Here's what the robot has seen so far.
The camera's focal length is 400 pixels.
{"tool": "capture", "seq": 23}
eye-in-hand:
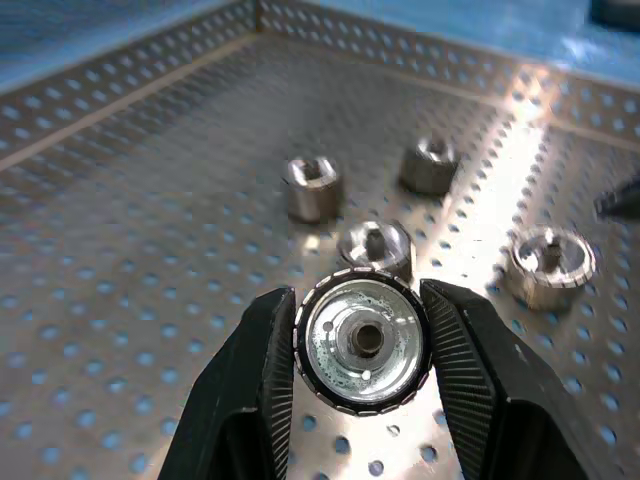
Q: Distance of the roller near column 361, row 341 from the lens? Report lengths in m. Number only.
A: 0.093
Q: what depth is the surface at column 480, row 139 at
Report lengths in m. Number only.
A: 0.292
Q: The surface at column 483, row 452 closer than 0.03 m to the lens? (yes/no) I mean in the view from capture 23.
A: No.
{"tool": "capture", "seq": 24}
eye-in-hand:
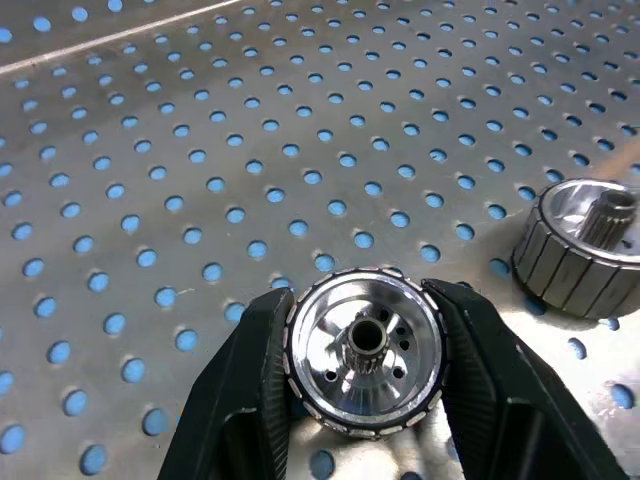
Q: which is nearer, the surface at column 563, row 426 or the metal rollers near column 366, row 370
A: surface at column 563, row 426
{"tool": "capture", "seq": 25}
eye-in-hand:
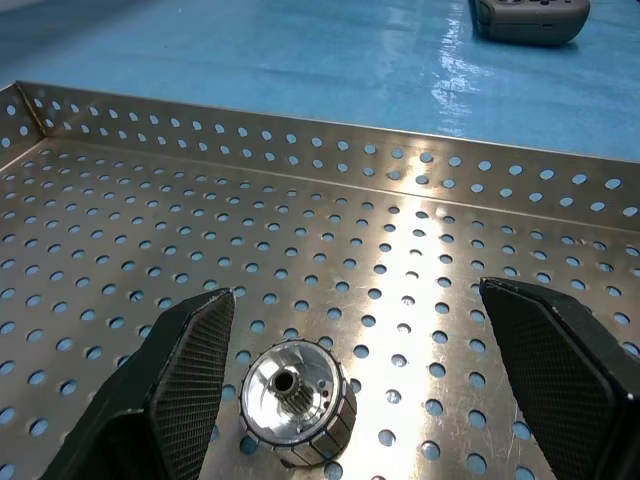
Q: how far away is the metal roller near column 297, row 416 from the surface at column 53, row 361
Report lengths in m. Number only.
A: 0.109
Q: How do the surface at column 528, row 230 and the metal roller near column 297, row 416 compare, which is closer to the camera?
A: metal roller near column 297, row 416
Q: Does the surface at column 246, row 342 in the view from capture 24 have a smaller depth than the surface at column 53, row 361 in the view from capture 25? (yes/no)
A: Yes.
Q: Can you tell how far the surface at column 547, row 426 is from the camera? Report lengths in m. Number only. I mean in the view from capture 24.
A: 0.062
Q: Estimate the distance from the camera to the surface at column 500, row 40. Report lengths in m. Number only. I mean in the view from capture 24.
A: 0.196
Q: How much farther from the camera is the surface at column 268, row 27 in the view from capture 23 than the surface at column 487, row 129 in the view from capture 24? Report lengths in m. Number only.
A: 0.224
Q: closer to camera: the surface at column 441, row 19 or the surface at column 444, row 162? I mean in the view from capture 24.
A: surface at column 444, row 162
